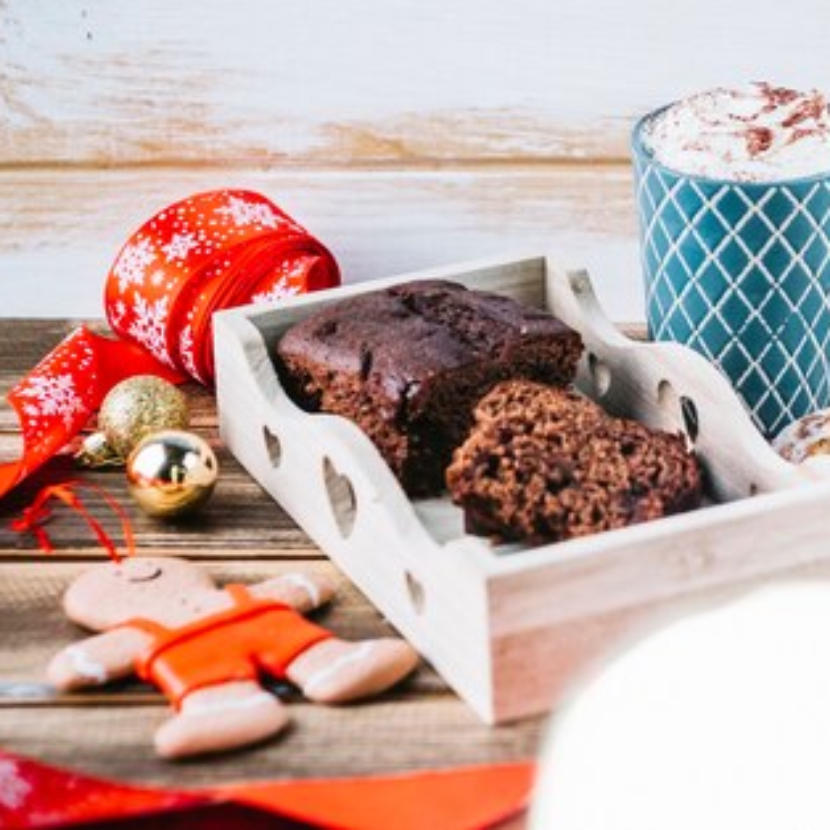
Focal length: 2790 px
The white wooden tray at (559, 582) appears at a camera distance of 83.7 cm.
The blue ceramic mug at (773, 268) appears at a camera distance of 98.5 cm.
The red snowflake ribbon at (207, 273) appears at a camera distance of 105.3 cm.
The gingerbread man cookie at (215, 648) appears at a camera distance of 86.4 cm.
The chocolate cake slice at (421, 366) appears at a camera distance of 94.5 cm.
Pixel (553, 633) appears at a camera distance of 84.2 cm.
